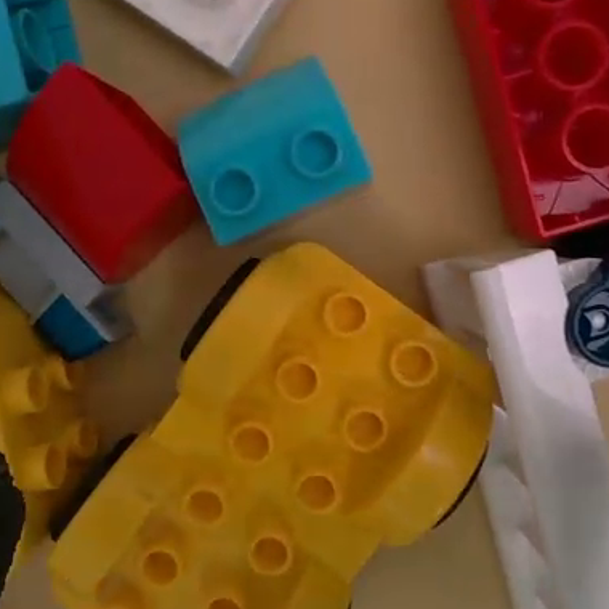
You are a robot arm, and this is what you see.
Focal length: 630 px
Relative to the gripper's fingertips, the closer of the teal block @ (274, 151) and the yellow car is the yellow car.
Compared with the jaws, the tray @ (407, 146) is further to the right in the image.
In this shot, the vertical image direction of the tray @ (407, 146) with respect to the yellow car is up.
